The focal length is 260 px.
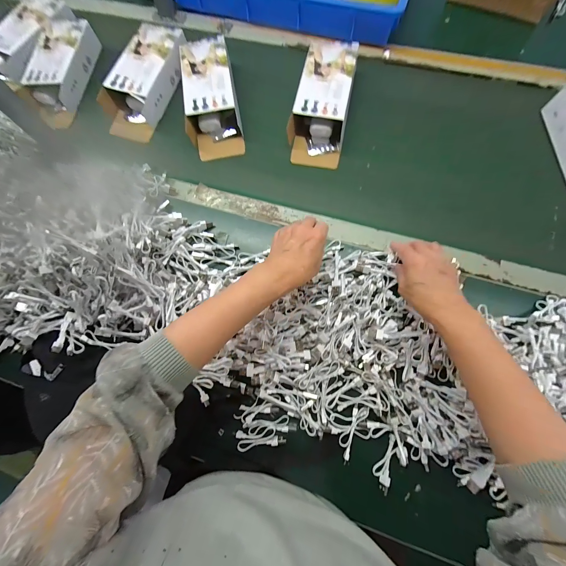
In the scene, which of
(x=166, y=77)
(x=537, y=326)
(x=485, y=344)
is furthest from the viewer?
(x=166, y=77)

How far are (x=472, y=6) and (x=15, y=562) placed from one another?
1074mm

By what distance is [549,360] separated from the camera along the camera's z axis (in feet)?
1.154

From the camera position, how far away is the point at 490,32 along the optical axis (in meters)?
0.624

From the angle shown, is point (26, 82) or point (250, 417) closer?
point (250, 417)

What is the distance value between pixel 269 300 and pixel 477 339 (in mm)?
227

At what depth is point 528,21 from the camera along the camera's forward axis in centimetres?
57.8

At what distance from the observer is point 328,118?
19.49 inches

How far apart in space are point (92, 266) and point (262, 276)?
0.254 m

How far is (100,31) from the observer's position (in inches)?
24.31

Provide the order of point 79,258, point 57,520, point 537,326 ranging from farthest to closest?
point 537,326 > point 79,258 > point 57,520

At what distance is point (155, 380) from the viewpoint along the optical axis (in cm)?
25.4

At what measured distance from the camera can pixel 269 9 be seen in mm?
636

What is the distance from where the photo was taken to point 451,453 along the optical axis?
354 millimetres

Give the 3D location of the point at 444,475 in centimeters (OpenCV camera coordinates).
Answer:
(22.1, 26.3, 36.4)

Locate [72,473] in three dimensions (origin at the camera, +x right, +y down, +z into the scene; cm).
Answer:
(-14.9, 13.5, 18.5)

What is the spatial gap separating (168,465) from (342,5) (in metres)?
0.965

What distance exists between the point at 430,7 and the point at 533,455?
0.931 metres

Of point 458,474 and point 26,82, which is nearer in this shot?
point 458,474

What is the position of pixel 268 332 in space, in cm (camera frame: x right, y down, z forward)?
(-2.1, 7.3, 38.6)

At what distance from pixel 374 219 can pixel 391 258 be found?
0.294 m

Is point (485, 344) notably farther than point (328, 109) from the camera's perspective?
No

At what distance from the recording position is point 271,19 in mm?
654
